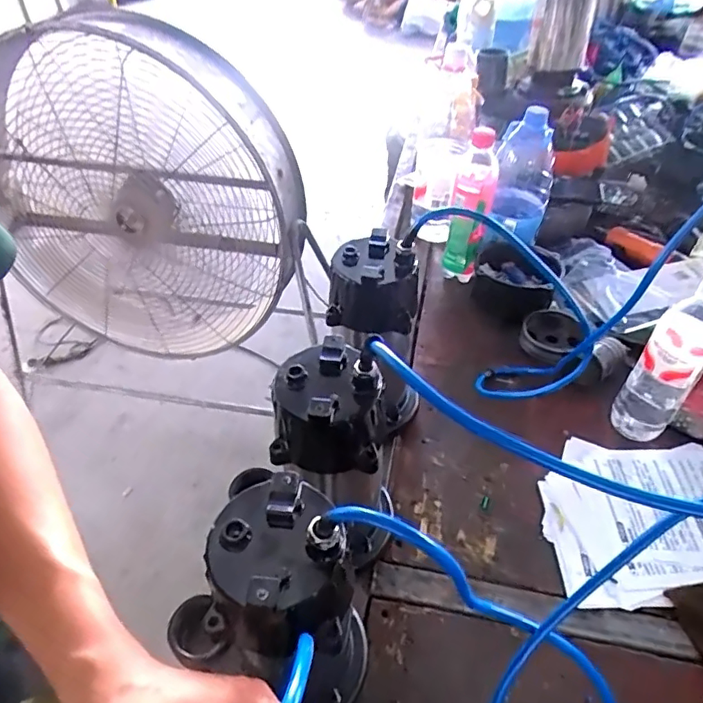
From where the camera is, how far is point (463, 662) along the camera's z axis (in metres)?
0.491

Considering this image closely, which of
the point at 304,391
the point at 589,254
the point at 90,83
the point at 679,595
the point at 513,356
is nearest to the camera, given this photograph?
the point at 304,391

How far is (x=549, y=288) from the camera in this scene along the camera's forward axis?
767 millimetres

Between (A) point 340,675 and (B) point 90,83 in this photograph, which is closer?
(A) point 340,675

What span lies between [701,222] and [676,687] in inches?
29.64

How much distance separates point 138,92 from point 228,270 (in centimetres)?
41.1

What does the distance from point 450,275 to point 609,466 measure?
399 millimetres

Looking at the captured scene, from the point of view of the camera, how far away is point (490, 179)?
80.4 cm

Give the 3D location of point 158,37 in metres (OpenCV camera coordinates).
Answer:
(-0.396, -0.642, 1.106)

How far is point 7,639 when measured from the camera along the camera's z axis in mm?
397

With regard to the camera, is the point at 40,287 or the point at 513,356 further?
the point at 40,287

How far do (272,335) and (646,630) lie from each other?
1.663m

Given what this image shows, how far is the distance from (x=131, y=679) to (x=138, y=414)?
151.5 centimetres

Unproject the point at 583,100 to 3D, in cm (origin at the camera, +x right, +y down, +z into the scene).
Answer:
(50.0, -54.0, 116.5)

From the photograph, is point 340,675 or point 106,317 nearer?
point 340,675

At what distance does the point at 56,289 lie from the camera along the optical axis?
1.490 m

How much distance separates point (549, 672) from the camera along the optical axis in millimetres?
481

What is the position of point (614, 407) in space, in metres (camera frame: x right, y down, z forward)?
(0.334, 0.072, 0.688)

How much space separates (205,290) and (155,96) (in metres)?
0.440

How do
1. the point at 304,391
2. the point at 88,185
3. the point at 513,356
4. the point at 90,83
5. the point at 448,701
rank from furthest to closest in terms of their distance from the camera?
the point at 88,185 > the point at 90,83 > the point at 513,356 > the point at 448,701 > the point at 304,391

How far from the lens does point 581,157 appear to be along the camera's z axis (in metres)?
1.001

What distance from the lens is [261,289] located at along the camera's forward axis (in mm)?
1311

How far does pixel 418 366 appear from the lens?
29.80 inches
